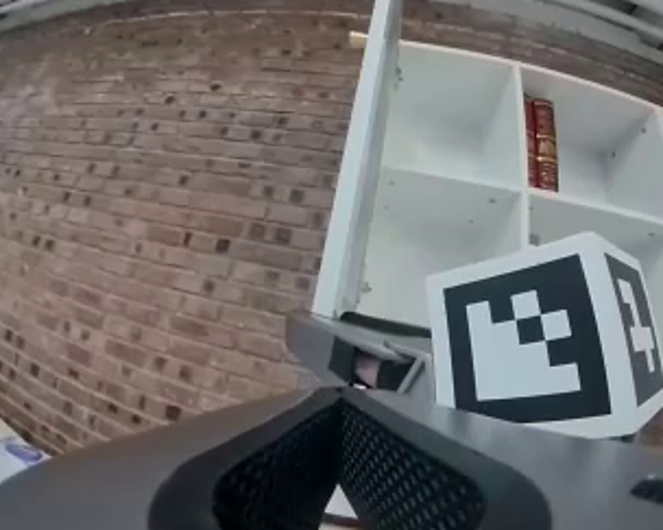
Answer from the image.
[request] For my depth test, please say which of the spot at pixel 328,127 and the edge-on door near 367,169 is the farther object. Answer in a sentence.
[reply] That would be the spot at pixel 328,127.
[request] is the camera less than 100 cm away from the spot at pixel 467,112
[reply] yes
[request] Along the viewing direction, how far away is the spot at pixel 478,400? No need to be exact. Tell me briefly.
[reply] 10 cm, roughly.
[request] What is the Euclidean distance between the spot at pixel 467,112 and the spot at pixel 393,238? No need to be exact. Tell me briefly.
[reply] Looks like 39 cm.
[request] Give me the range from the camera to the spot at pixel 223,121. No need to be exact. Tell me briefly.
[reply] Maybe 97 cm.
[request] From the camera's point of view, how much farther is the spot at pixel 393,238 than the spot at pixel 179,435? No need to be exact. Tell me briefly.
[reply] Estimated 68 cm.
[request] Camera-to-spot at pixel 589,323 range? No need to be exact. Answer in a sentence.
[reply] The camera is 8 cm from the spot at pixel 589,323.
[request] distance from the edge-on door near 367,169 to the spot at pixel 223,121? No need to be exact. Tell me briefly.
[reply] Roughly 90 cm.
